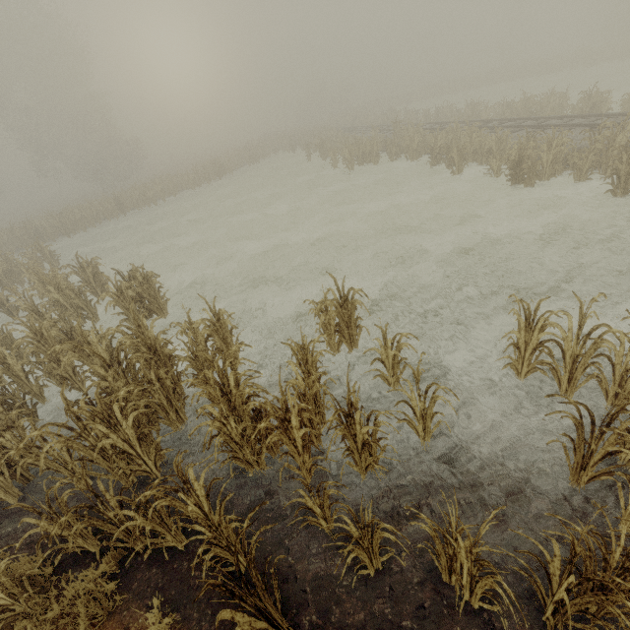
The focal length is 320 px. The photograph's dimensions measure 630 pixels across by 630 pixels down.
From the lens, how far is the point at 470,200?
12547 millimetres

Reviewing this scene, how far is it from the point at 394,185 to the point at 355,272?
30.6 ft

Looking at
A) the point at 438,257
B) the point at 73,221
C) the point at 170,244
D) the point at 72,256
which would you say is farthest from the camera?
the point at 73,221

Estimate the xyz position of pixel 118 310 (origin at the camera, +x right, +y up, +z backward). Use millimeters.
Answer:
(-7043, 159, -11297)

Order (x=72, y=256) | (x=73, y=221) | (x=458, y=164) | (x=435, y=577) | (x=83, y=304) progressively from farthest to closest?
(x=73, y=221)
(x=72, y=256)
(x=458, y=164)
(x=83, y=304)
(x=435, y=577)

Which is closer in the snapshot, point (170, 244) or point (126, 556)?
point (126, 556)

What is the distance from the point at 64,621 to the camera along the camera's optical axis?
3459mm

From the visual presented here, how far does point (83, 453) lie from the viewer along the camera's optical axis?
14.6ft

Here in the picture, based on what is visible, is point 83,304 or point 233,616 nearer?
point 233,616

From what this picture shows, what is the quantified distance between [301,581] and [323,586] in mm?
257

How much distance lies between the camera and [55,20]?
31.5m

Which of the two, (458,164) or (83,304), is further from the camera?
(458,164)

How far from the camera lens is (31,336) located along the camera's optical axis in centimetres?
733

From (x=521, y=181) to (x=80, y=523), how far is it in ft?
49.0

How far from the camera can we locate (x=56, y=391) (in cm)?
796

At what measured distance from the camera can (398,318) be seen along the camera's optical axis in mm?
7285

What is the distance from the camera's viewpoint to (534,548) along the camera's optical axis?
3.37 m

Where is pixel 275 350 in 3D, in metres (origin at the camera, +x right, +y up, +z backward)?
(-0.92, -0.83, -7.30)

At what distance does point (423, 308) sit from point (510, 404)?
3.00m

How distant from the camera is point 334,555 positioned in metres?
3.71

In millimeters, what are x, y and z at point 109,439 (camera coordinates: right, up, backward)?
(-2848, -1728, -4371)
